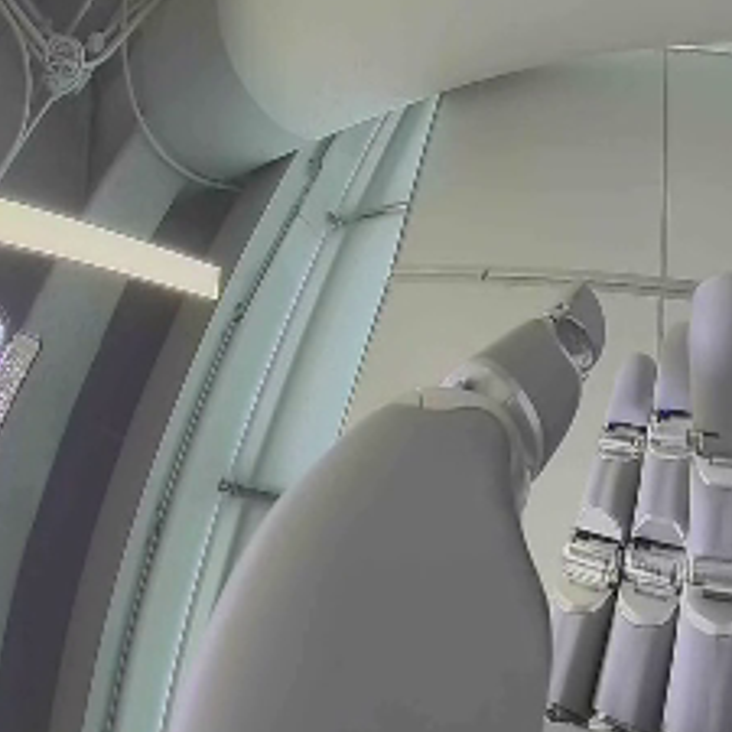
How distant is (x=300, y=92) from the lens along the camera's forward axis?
4.876 feet

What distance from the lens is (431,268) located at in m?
1.488

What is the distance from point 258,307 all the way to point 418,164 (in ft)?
2.642

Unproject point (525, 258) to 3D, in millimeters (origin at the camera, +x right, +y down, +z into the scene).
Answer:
(468, -273, 1290)

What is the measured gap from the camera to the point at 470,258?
141.0cm

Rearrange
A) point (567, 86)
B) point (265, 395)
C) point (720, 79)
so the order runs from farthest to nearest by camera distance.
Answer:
point (265, 395) > point (567, 86) > point (720, 79)

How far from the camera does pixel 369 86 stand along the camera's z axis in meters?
1.372

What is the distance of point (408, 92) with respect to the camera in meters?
1.339

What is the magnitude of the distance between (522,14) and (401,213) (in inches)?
35.36

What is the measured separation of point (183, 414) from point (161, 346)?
0.360m

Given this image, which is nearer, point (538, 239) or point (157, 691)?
point (538, 239)

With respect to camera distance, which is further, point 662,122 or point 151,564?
point 151,564

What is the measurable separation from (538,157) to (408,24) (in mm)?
572

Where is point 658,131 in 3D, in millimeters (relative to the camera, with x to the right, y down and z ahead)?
(887, -661, 1181)

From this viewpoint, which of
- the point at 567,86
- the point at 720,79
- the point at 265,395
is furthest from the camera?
the point at 265,395

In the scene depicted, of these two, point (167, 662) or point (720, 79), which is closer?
point (720, 79)

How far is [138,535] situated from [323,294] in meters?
1.079

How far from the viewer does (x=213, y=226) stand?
2068 mm

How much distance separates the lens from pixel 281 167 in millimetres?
1927

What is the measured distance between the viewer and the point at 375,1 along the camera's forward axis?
114.2 centimetres

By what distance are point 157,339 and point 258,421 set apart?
557mm

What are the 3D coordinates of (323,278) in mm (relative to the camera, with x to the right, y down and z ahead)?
(-190, -306, 1989)

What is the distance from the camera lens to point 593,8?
886 mm
